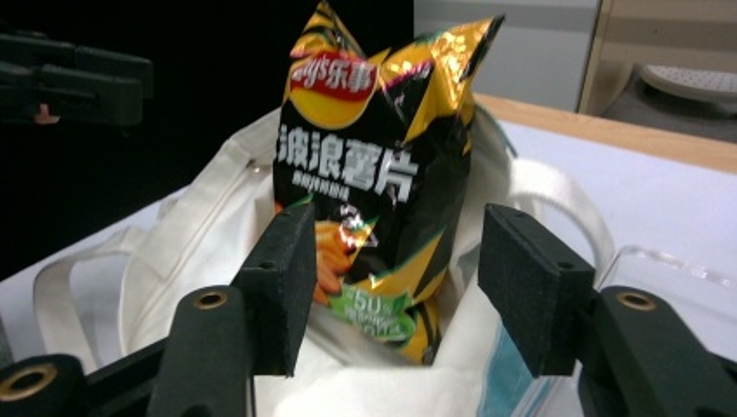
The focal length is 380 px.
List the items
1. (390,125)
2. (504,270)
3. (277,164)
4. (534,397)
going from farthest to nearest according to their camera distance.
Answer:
(277,164)
(390,125)
(534,397)
(504,270)

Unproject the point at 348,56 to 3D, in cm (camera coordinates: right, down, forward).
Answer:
(-1.0, -8.0, 20.0)

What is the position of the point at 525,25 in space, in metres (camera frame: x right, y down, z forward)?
(0.563, -0.652, 1.337)

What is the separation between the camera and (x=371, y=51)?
1493mm

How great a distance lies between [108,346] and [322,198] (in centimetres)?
20.4

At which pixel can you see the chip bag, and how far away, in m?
(374, 174), 0.197 m

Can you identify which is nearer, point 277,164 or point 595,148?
point 277,164

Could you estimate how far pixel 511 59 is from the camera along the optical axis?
1441 mm

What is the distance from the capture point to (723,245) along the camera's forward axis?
27.3cm

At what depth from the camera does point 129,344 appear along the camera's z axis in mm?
244

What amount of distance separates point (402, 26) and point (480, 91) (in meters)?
0.438

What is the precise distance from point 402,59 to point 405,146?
0.141 ft

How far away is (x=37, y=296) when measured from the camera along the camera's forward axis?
278mm

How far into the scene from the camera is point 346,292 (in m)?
0.209

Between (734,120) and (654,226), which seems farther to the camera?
(734,120)

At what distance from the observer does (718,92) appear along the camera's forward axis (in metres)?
1.406

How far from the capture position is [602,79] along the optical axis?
1373 mm

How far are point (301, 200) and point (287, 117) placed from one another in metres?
0.049

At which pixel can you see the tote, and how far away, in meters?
(190, 252), 0.285 meters
